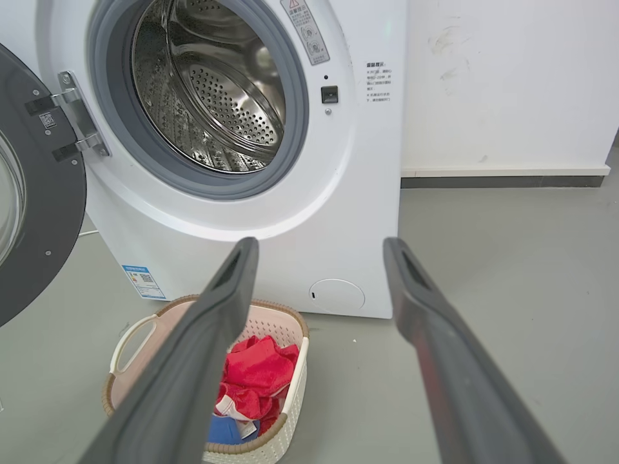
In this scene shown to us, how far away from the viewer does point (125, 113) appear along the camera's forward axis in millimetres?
538

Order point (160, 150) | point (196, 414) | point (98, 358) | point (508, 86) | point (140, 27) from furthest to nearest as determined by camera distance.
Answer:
point (508, 86)
point (98, 358)
point (160, 150)
point (140, 27)
point (196, 414)

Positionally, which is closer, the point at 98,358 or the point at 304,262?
the point at 304,262

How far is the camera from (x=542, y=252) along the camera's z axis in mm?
810

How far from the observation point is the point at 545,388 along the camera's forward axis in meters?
0.555

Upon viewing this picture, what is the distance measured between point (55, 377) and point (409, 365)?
0.757m

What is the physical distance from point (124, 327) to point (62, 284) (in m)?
0.344

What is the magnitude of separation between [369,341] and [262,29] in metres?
0.586

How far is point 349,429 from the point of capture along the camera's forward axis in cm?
54.6

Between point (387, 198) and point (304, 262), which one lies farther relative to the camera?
point (304, 262)

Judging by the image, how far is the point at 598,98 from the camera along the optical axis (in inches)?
33.46

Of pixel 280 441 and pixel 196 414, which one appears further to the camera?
pixel 280 441

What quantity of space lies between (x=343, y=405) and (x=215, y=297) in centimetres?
58.0

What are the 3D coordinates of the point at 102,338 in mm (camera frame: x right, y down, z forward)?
(-495, 256, 766)

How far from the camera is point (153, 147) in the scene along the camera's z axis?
1.897 ft

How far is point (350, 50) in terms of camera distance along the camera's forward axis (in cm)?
37.5

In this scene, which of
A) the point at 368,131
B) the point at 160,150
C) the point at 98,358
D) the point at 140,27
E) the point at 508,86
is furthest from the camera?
the point at 508,86

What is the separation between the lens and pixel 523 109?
0.912m

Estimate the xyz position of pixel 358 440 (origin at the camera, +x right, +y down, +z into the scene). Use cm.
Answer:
(8.1, 34.8, 53.0)

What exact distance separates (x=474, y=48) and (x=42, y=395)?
1324mm

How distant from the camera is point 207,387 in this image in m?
0.075

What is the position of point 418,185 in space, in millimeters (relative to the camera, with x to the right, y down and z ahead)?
(382, -163, 1124)

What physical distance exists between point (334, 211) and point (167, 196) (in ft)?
1.036
